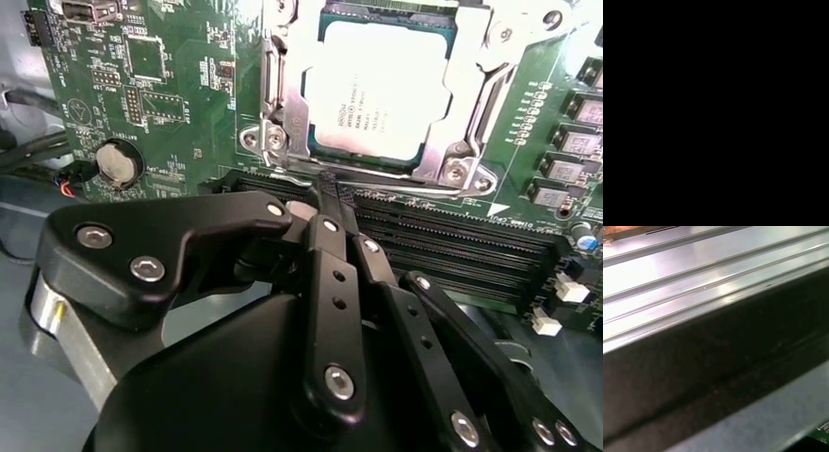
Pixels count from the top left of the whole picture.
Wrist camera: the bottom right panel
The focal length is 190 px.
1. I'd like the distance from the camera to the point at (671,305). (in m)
approximately 0.197 m
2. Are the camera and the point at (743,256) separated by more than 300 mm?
no
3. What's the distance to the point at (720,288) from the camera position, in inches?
approximately 8.2 in
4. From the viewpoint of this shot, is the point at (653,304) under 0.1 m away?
no
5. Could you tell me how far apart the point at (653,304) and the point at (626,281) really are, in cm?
approximately 3.6 cm
